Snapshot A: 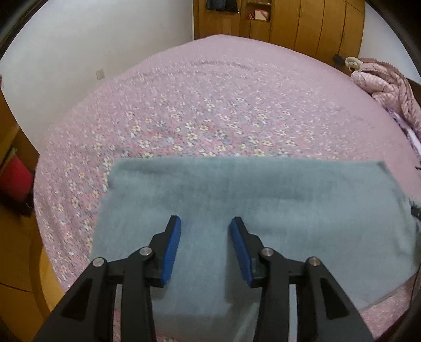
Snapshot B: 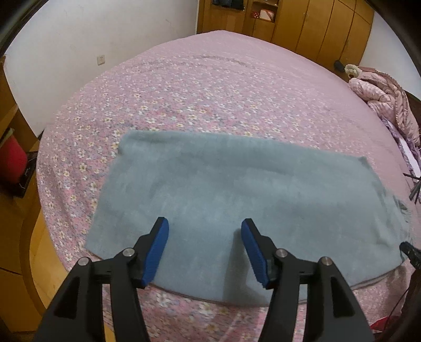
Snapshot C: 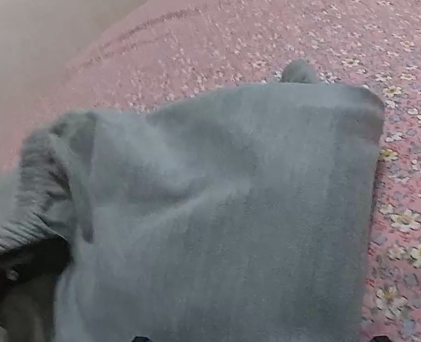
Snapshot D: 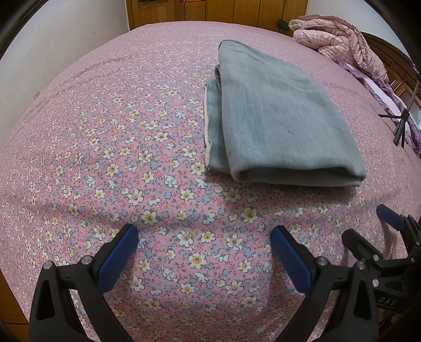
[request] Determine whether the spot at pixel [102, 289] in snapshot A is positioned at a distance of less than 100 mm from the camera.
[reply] yes
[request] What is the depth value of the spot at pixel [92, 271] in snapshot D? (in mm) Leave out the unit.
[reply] 55
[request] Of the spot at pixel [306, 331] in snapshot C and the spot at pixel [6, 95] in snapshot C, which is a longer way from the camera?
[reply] spot at pixel [6, 95] in snapshot C
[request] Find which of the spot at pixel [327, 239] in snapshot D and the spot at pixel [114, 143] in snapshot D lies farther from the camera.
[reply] spot at pixel [114, 143] in snapshot D
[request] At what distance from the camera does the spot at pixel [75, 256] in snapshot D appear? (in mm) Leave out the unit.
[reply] 97
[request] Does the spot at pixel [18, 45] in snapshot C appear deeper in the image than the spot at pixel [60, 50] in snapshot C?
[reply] no
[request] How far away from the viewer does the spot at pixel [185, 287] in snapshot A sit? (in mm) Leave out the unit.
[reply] 97
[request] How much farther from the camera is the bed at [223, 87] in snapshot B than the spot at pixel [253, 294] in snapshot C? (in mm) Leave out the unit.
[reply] 141
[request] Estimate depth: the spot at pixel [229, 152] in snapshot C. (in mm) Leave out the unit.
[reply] 134
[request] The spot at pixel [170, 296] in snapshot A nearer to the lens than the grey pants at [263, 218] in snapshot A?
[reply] yes
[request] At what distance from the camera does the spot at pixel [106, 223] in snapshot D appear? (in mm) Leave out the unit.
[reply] 114
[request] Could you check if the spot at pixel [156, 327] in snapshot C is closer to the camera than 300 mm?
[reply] yes
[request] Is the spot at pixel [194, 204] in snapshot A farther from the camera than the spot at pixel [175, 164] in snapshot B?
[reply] no
